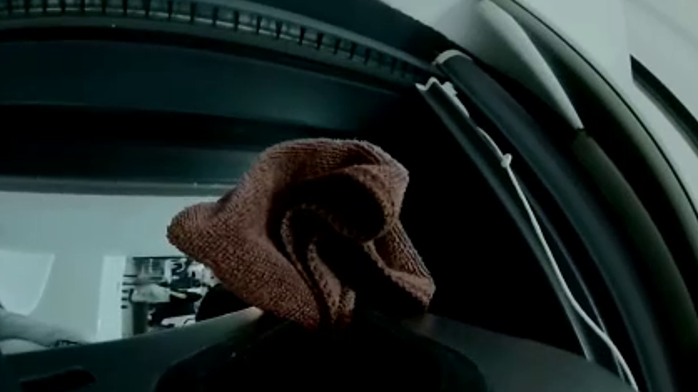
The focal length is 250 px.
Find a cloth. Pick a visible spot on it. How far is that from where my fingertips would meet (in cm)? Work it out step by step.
Where the fingertips would meet: at (317, 298), depth ≈ 10.7 cm
Cloth: at (306, 234), depth ≈ 8.9 cm
Ahead = object depth - fingertip depth = 8.9 - 10.7 = -1.8 cm
Right of the fingertips ≈ -0.3 cm
Down from the fingertips ≈ -3.3 cm
Total distance = sqrt(ahead^2 + right^2 + down^2) = sqrt((-1.8)^2 + (-0.3)^2 + (-3.3)^2) = 3.8 cm
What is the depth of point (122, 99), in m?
0.157
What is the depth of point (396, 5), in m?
0.202
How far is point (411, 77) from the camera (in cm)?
22.0
